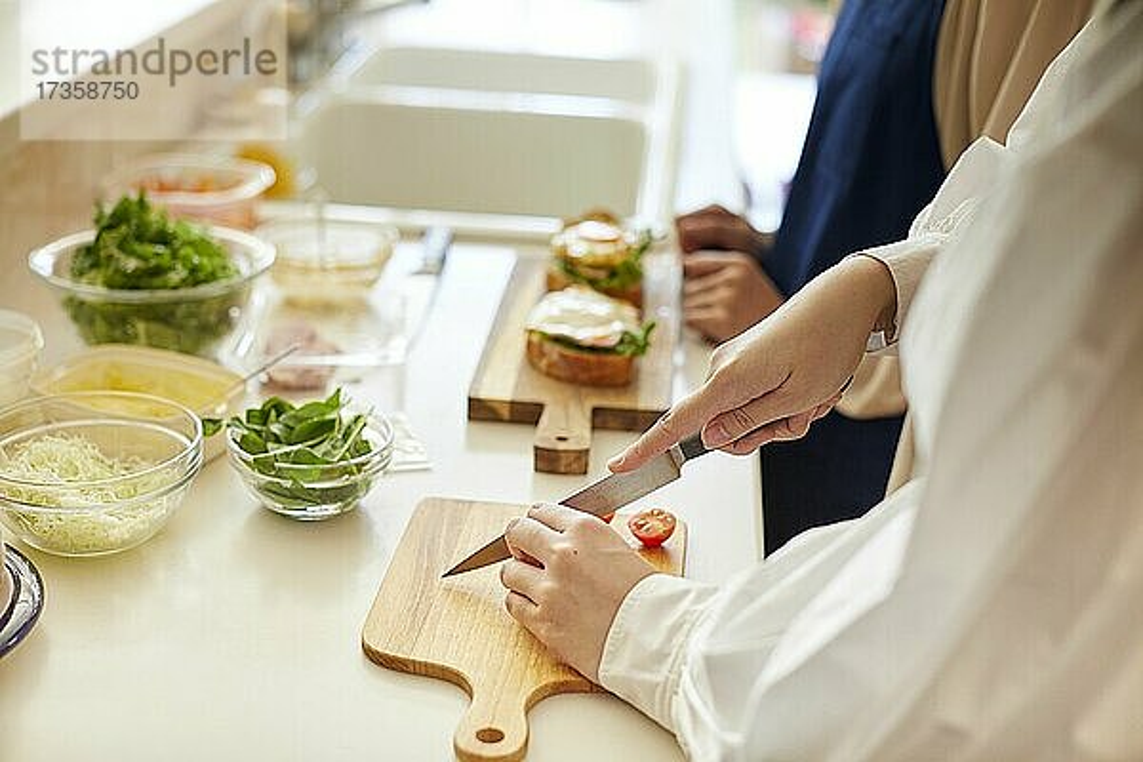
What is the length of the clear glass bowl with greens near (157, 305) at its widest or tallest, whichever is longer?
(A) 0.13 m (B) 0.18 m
(B) 0.18 m
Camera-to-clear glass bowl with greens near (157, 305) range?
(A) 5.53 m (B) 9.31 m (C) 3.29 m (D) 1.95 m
(D) 1.95 m
